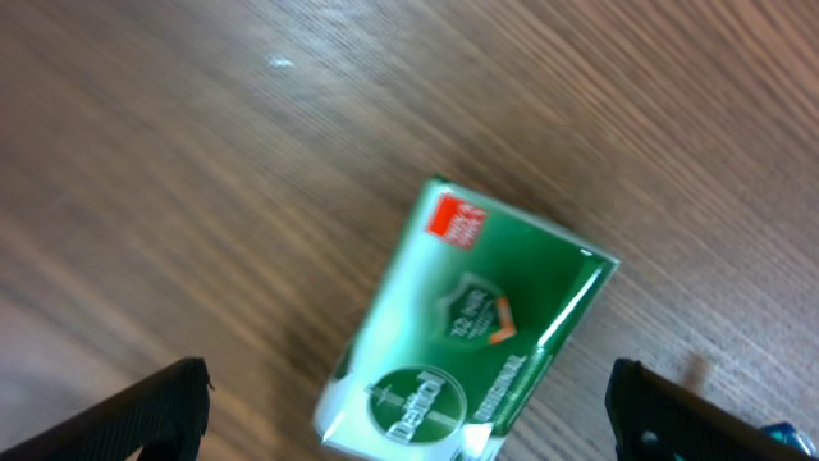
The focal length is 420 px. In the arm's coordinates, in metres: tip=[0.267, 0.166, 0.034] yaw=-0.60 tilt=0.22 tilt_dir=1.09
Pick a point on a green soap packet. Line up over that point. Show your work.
Green soap packet: pixel (495, 277)
Spot straight below the gripper: (408, 329)
Offset right in the image ≈ 0.024 m
Offset up in the image ≈ 0.016 m
Image right, in the arm's axes = (cos(yaw), sin(yaw)) = (cos(-0.60), sin(-0.60)) = (0.825, -0.565)
Image up, in the arm's axes = (-sin(yaw), cos(yaw)) = (0.565, 0.825)
Move = offset right · image right + offset up · image up = 0.024 · (0.825, -0.565) + 0.016 · (0.565, 0.825) = (0.029, 0.000) m
Goal = tip + move = (0.267, 0.166) + (0.029, 0.000) = (0.296, 0.166) m
Length of the move = √(0.029² + 0.000²) = 0.029 m
Lined up before moving (within 0.02 m)? 0.029 ≥ 0.02, so no
